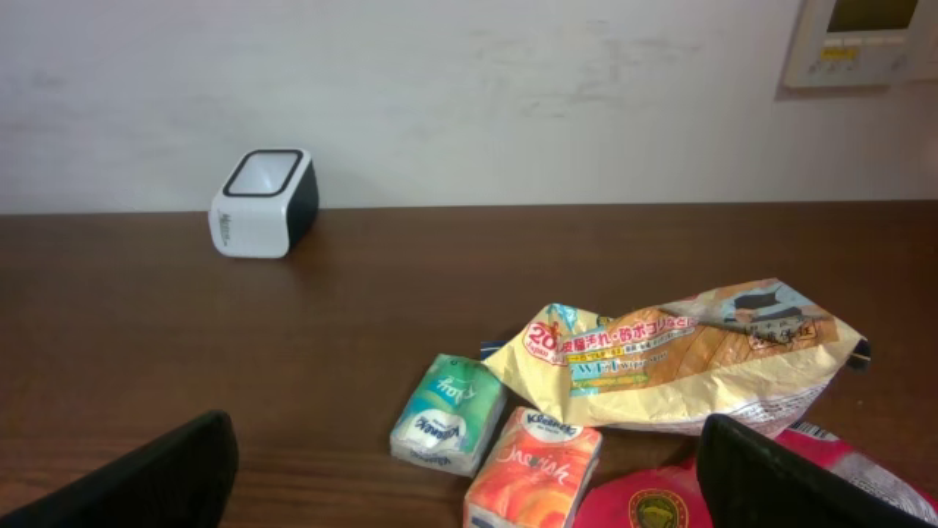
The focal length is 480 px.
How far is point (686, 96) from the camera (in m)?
0.546
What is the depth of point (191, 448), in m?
0.080
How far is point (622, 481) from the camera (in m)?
0.243
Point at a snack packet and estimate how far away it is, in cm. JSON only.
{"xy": [737, 351], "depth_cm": 21.8}
